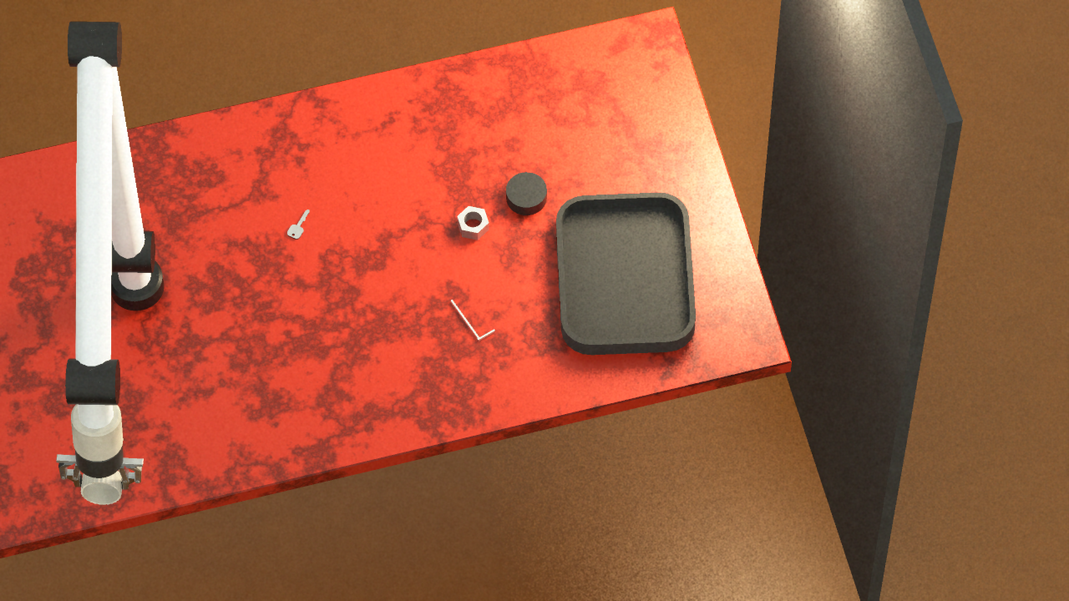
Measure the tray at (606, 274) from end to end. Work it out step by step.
Real size ≈ 18.2 cm
Endpoints: (559, 277), (692, 270)
Size in the image = √((692 − 559)² + (277 − 270)²) = 133 px
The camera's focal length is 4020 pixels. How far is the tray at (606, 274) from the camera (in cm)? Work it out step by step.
Distance = focal length × real size / size in the image = 4020 × 18.2 / 133 = 550.1 cm
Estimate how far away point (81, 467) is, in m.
5.028
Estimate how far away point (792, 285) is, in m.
6.185
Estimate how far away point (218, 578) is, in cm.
625.0
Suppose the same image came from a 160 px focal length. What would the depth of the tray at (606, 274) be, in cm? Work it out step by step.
Distance = focal length × real size / size in the image = 160 × 18.2 / 133 = 21.9 cm
